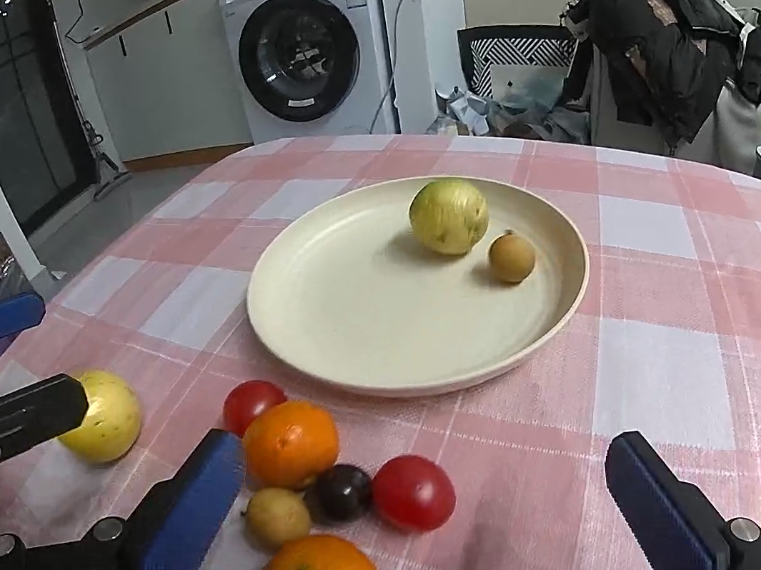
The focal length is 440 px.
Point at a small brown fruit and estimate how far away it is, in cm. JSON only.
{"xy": [511, 258], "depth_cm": 21.5}
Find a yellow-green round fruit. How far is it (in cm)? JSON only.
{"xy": [449, 216], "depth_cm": 22.8}
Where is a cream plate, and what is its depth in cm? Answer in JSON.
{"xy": [334, 351], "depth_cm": 19.8}
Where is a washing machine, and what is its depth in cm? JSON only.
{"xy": [306, 43], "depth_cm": 121.3}
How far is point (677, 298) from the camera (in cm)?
20.3
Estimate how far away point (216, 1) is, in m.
1.064
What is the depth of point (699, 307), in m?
0.197
